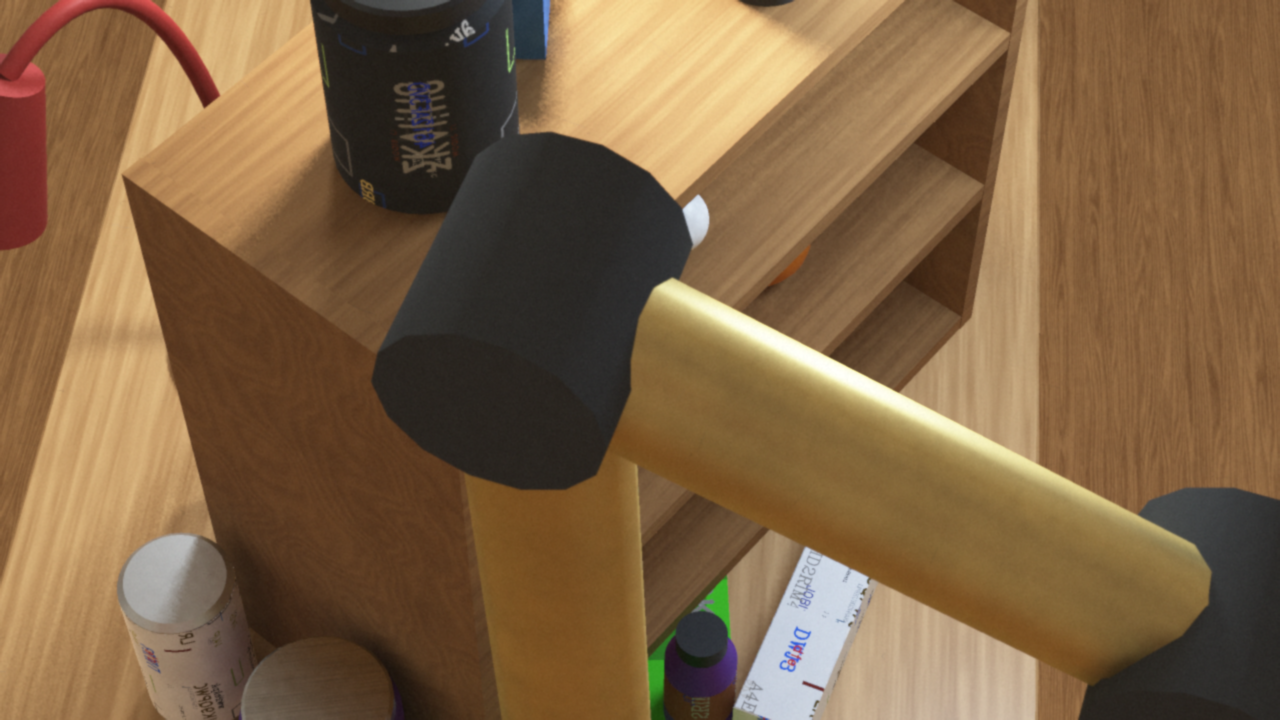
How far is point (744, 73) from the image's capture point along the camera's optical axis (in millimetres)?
1237

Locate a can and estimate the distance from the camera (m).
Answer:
(187, 626), 1.396 m

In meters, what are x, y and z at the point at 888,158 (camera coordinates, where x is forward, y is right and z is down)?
(1.388, 0.137, -0.111)

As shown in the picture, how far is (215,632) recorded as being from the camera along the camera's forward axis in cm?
141.3

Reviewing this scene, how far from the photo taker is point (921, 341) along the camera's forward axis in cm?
164.4

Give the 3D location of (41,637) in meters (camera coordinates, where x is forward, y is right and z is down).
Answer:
(1.529, -0.364, 0.169)

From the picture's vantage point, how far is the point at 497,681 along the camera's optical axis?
1.123 meters

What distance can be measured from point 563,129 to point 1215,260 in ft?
5.790

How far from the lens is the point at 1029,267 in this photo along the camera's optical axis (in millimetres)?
1697

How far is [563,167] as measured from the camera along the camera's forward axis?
0.904m

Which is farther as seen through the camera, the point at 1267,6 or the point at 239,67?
the point at 1267,6

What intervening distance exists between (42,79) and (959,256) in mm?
599

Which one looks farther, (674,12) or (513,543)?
(674,12)

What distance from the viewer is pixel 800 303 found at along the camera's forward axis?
1.493 meters

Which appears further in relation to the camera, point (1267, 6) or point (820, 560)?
point (1267, 6)

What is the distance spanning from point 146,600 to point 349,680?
13.0 cm

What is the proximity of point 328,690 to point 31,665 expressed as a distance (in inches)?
9.97

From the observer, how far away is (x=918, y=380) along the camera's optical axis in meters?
1.642
